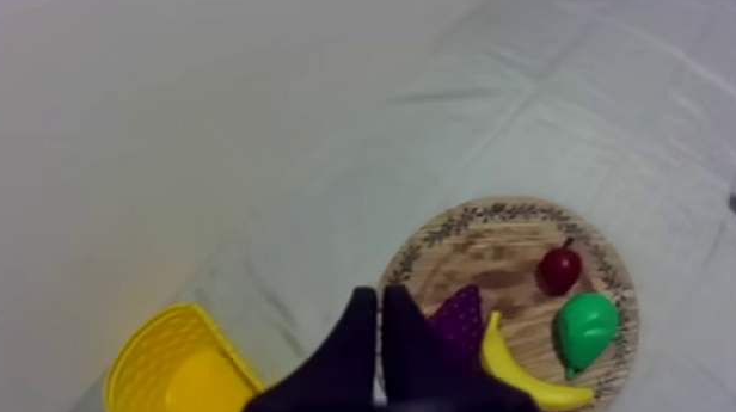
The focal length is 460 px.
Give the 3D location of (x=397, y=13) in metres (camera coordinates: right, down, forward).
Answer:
(0.046, -0.300, 0.676)

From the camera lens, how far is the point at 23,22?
1.080 ft

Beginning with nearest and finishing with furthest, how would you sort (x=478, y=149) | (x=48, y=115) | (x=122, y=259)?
1. (x=48, y=115)
2. (x=122, y=259)
3. (x=478, y=149)

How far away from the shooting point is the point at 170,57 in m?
0.47

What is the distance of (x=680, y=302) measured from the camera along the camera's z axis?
47.3 centimetres

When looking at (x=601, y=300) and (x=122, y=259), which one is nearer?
(x=601, y=300)

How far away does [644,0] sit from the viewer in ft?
2.40

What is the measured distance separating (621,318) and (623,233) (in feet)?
0.39

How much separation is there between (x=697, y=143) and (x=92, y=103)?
0.81 metres

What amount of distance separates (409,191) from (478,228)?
116 millimetres

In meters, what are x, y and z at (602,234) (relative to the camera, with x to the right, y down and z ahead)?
(0.306, 0.038, 0.546)

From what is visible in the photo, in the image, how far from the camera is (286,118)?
2.100 feet

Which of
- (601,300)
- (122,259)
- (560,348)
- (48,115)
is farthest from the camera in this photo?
(122,259)

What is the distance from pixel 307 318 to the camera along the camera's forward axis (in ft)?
1.94

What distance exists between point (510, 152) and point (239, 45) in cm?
39.7

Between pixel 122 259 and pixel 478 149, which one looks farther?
pixel 478 149

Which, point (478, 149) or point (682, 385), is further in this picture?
point (478, 149)

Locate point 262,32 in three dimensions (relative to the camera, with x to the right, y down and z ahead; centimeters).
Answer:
(-13.2, -21.6, 53.8)

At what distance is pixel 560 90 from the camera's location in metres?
0.67

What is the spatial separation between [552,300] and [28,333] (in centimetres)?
68.6

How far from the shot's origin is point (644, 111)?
61.6 cm

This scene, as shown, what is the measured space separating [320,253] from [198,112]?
250 mm

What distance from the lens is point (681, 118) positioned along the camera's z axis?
0.59 metres
